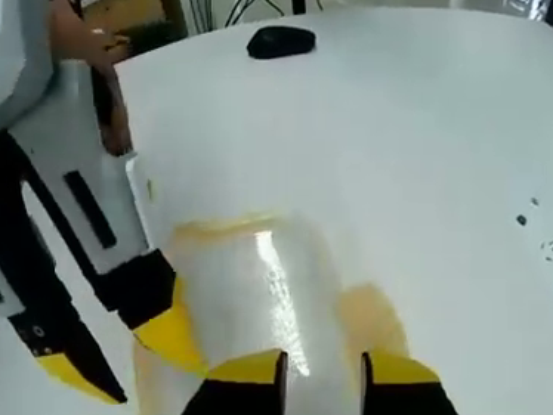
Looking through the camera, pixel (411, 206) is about 25.1 cm away.
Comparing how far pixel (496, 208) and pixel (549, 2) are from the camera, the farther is pixel (549, 2).
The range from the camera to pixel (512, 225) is 22.3 cm.
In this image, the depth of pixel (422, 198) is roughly 25.4 cm.
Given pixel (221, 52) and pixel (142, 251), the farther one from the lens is pixel (221, 52).
